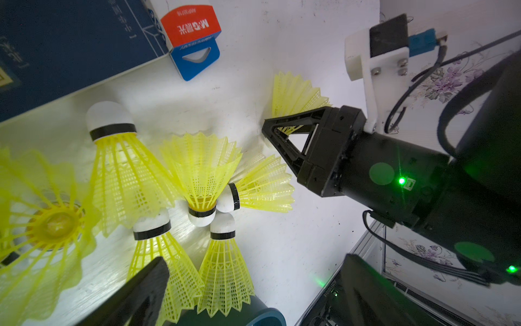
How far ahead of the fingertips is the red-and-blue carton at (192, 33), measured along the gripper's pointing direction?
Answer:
Around 4 in
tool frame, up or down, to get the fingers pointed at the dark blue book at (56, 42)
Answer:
Up
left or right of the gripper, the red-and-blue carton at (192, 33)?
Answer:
Left
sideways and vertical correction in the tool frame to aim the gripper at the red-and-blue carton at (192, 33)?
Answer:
2 in to the left; 4 in up
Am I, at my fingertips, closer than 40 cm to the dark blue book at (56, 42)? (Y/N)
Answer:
Y
